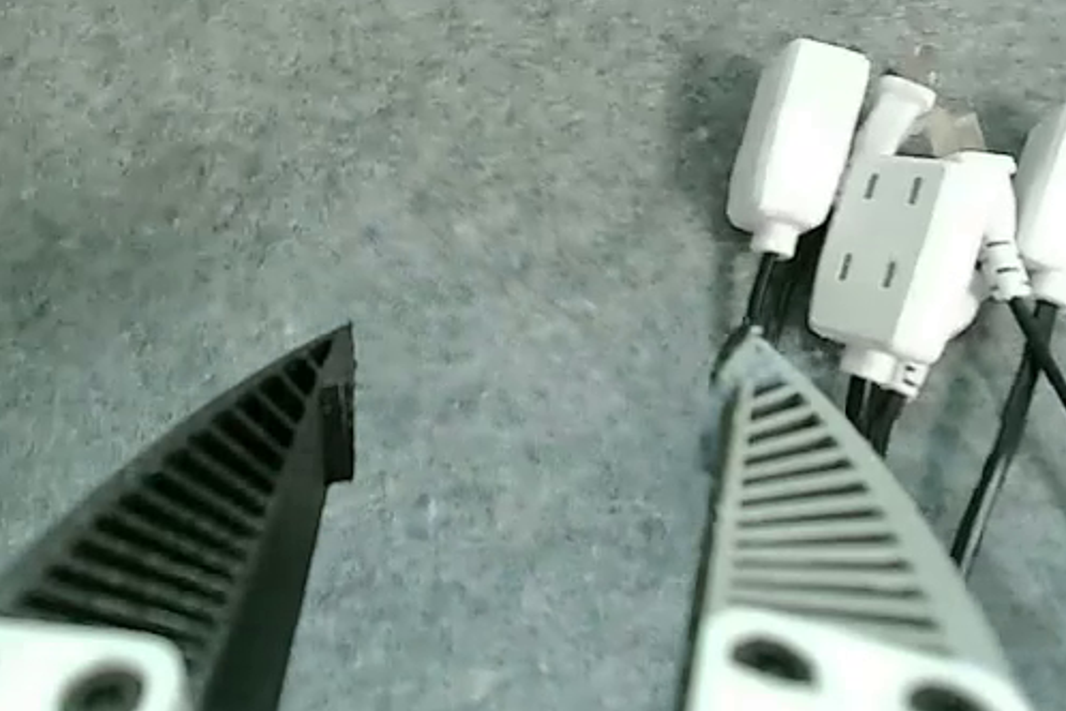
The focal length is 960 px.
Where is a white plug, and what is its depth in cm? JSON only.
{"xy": [808, 106], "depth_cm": 24.5}
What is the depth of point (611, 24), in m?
0.290
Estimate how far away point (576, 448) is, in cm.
24.8
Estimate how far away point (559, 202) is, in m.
0.271
